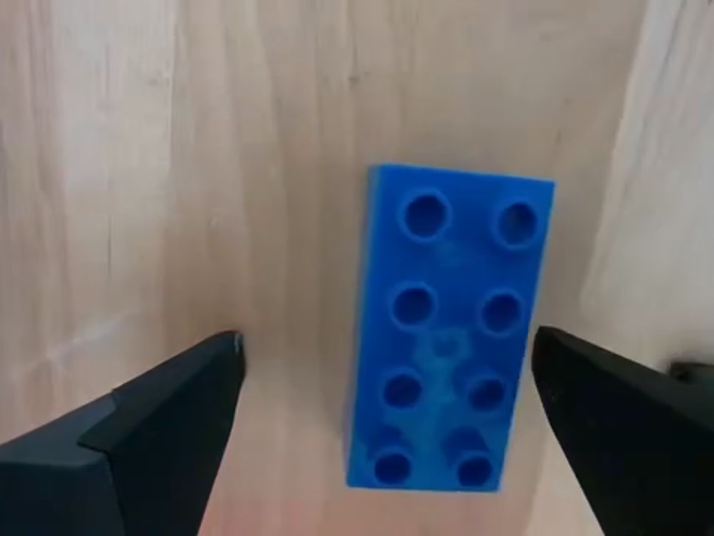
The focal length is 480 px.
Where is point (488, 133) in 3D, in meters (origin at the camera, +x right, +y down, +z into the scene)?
(0.027, -0.028, 0.101)

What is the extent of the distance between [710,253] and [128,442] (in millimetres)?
123

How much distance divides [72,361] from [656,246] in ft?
0.432

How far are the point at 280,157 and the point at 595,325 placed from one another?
0.080m

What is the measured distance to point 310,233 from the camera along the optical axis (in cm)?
10.1

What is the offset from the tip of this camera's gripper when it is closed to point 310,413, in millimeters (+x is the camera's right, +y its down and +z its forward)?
(-17, 13, 0)

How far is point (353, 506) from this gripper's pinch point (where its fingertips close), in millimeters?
39

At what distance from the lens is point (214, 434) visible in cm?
9.0

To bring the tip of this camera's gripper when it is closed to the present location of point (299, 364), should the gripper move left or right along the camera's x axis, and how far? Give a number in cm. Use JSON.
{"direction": "left", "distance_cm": 1.9}

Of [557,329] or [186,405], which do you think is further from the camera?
[557,329]

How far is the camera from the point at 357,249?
103 millimetres

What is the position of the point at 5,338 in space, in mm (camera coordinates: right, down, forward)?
(-76, 15, 100)

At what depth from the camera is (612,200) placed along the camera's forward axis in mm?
106

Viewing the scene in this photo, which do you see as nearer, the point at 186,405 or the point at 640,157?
the point at 186,405

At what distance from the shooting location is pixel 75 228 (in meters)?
0.097

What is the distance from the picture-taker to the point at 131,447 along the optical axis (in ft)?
0.204

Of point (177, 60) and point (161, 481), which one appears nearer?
point (161, 481)

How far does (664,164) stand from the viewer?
0.346 ft

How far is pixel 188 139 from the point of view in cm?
9.5

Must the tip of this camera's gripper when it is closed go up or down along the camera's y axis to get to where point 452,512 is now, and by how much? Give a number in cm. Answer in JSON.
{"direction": "down", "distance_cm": 4.1}

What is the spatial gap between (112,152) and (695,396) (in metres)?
0.110

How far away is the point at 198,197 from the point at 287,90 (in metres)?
0.028

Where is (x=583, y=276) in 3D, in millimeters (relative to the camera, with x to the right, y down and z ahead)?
(51, 2, 109)

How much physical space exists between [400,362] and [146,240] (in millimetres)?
57

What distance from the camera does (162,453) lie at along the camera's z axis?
0.232 feet
